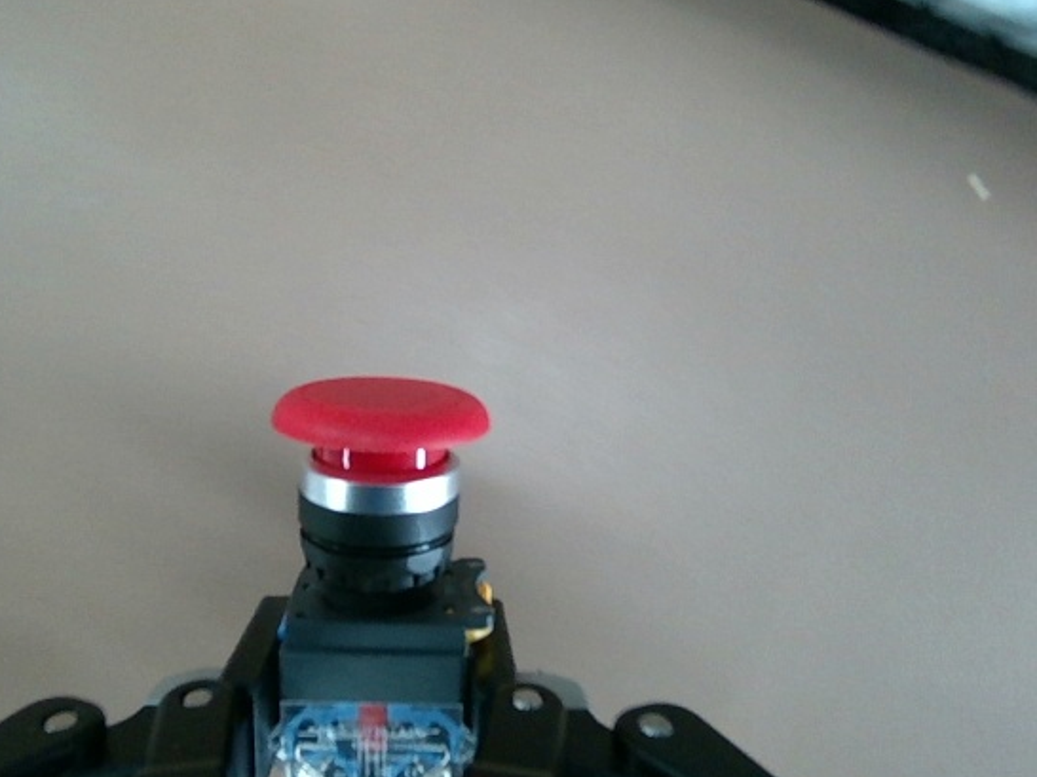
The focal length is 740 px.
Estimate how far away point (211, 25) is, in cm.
40.8
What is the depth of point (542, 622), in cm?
39.1
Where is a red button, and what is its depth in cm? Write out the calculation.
Location: (380, 420)
Edges: (278, 429), (489, 423)
Apparent span = √((489 - 278)² + (429 - 423)²) = 211 px
Physical span ≈ 3.9 cm
Depth = focal length · physical span / apparent span = 740 · 3.9 / 211 = 13.7 cm
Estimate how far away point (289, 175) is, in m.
0.403
